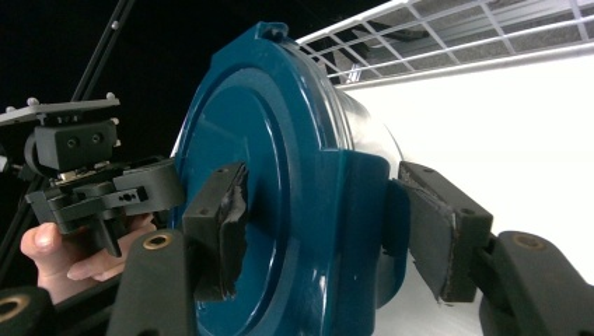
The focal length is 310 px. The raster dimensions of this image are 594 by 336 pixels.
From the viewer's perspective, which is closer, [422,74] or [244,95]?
[244,95]

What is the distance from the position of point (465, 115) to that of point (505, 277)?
11.1 cm

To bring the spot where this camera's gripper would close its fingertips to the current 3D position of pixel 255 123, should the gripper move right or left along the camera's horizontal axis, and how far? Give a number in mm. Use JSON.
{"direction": "left", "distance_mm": 25}

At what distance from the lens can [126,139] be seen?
103.0 cm

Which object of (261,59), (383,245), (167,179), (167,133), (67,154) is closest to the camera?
(383,245)

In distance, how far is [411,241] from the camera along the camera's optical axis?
8.8 centimetres

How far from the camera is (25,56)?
821mm

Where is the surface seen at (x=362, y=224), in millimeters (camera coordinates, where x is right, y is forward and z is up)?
(17, 79, -15)

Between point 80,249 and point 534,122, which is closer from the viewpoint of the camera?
point 534,122

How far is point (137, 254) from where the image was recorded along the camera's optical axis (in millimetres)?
62

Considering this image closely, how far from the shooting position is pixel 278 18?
4.381ft

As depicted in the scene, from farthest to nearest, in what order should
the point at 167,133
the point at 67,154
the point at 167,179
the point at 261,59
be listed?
1. the point at 167,133
2. the point at 67,154
3. the point at 167,179
4. the point at 261,59

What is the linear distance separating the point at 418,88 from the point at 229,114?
0.357ft

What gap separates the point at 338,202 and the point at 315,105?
29 mm

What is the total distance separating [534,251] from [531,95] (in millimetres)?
99

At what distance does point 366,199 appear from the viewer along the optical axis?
80 mm

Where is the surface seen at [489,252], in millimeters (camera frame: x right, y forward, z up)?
(46, 71, -20)

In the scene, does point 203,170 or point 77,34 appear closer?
point 203,170

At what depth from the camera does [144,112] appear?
3.471 ft

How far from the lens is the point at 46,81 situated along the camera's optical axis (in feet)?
2.794

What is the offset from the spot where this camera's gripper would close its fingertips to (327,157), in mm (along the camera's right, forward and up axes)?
(-1, -33, 9)

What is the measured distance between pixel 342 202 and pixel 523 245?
0.129ft

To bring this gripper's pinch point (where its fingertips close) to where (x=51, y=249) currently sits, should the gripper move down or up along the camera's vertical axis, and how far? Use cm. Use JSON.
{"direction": "down", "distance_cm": 4.6}

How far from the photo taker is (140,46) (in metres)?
1.017

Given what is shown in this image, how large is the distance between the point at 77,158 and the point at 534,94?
0.899ft

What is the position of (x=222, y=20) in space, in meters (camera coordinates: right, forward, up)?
(-0.298, 1.214, 0.590)

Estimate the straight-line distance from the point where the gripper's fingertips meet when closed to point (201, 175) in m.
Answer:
0.092
